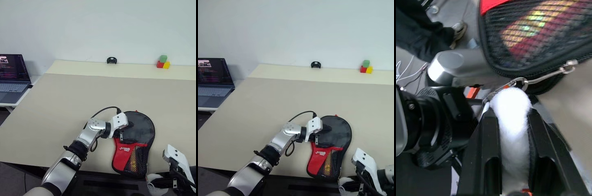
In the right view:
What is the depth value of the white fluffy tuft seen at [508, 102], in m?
Estimated at 0.08m.
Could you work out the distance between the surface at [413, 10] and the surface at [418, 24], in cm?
approx 9cm
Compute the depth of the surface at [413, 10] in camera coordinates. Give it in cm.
86cm, roughly.
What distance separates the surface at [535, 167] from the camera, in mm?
61mm or so.
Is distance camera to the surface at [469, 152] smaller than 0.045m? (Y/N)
N
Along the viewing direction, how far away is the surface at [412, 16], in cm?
85cm.
